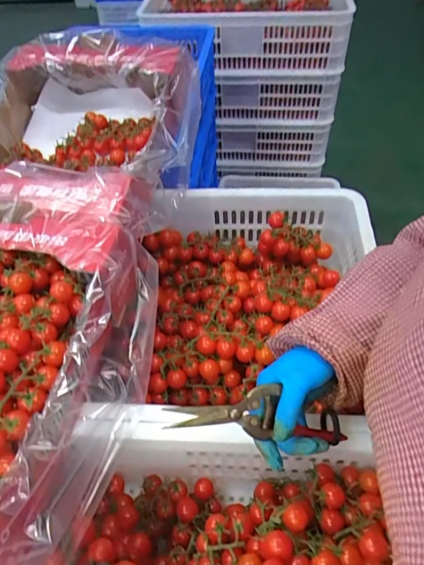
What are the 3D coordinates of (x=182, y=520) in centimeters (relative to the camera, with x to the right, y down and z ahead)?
(-3.4, 27.6, 47.1)

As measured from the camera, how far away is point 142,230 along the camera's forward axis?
1.724 feet

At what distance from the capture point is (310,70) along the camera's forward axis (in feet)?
4.255

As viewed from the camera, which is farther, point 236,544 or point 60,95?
point 60,95

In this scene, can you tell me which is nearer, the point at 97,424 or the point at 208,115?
the point at 97,424

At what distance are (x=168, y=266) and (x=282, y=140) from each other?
36.75 inches

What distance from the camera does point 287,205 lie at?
0.715 m

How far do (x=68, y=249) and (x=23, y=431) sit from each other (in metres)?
0.198

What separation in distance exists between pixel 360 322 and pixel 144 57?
1.886 feet

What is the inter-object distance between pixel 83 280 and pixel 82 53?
18.79 inches

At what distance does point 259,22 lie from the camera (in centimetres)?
121.7

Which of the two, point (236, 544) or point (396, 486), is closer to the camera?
point (396, 486)

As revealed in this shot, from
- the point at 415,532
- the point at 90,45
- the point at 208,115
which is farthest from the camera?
the point at 208,115

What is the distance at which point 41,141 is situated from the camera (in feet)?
2.598

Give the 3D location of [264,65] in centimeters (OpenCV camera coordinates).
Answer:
(16.1, -67.1, 131.0)

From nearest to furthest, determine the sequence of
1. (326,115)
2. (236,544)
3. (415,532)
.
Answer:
(415,532) < (236,544) < (326,115)

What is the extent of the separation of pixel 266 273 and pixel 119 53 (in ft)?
1.471

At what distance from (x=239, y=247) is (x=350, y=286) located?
0.332 m

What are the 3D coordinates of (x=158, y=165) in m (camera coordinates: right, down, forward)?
(-0.079, -0.173, 0.620)

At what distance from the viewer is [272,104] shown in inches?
54.64

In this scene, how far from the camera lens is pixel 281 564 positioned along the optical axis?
0.344 meters

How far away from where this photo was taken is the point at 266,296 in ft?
1.983

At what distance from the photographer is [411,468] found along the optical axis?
0.240 metres
